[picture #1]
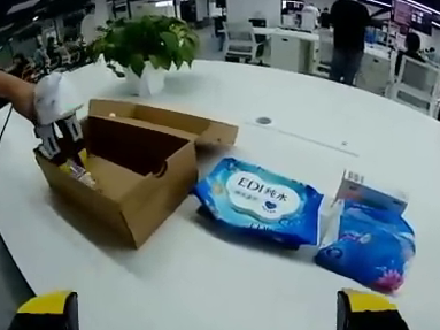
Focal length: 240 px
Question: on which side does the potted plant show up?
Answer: left

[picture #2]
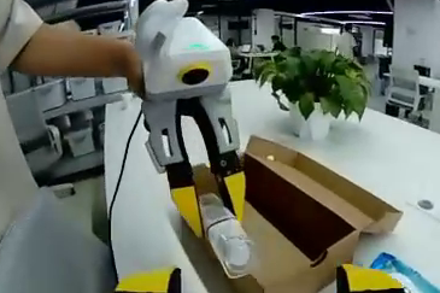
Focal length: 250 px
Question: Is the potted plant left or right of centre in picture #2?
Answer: right

